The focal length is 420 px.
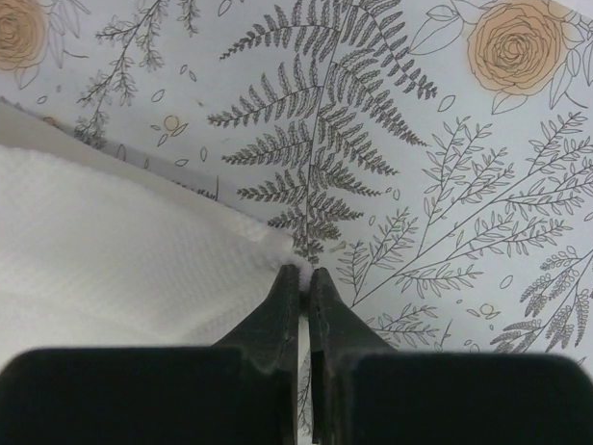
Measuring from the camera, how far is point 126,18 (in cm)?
19.7

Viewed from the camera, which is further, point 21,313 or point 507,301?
point 21,313

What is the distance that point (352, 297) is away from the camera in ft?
0.685

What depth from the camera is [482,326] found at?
0.662 ft

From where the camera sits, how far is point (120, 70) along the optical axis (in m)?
0.202

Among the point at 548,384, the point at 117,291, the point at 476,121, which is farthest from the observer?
the point at 117,291

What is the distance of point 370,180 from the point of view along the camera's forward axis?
0.195 m

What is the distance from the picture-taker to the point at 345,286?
20.8cm

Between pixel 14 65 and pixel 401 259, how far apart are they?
213mm

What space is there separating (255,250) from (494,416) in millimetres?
171

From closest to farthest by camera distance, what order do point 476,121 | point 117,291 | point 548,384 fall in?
point 548,384 → point 476,121 → point 117,291

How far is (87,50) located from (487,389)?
0.227 metres

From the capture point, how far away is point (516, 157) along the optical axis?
0.184 metres

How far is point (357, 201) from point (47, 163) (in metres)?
0.147

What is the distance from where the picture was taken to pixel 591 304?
0.192 metres

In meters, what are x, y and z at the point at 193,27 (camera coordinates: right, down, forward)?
(-0.047, -0.090, 0.193)

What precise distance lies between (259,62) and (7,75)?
0.422 ft

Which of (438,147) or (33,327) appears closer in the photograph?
(438,147)

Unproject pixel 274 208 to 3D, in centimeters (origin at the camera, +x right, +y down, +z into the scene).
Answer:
(-1.0, -0.7, 20.5)

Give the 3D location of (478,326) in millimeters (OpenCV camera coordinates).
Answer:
(90, 51, 202)

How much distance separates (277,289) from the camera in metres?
0.118

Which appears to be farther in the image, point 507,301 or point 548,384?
point 507,301

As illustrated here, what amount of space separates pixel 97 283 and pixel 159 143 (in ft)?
0.249
